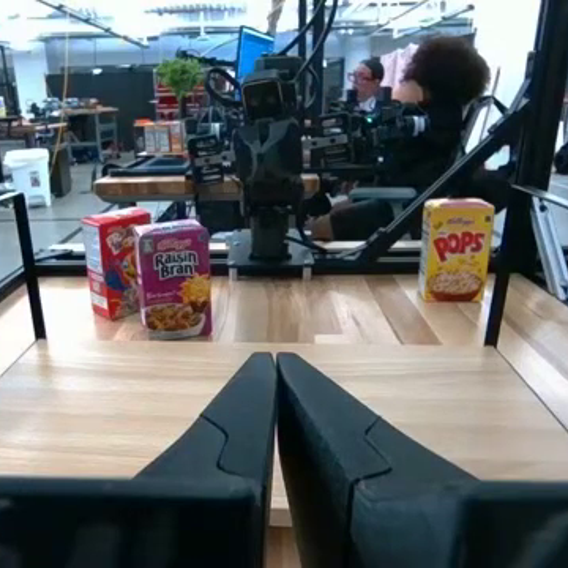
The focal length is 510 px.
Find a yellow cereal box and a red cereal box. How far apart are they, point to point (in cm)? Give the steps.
Yellow cereal box: at (458, 218), depth ≈ 60.5 cm
Red cereal box: at (108, 227), depth ≈ 57.4 cm
Difference in the image plane ≈ 40.8 cm
Depth difference = 60.5 − 57.4 = 3.1 cm
Distance = √(difference in the image plane² + depth difference²) = √(40.8² + 3.1²) = 40.9 cm
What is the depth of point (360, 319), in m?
0.602
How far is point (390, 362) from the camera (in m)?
0.409
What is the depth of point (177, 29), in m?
3.876
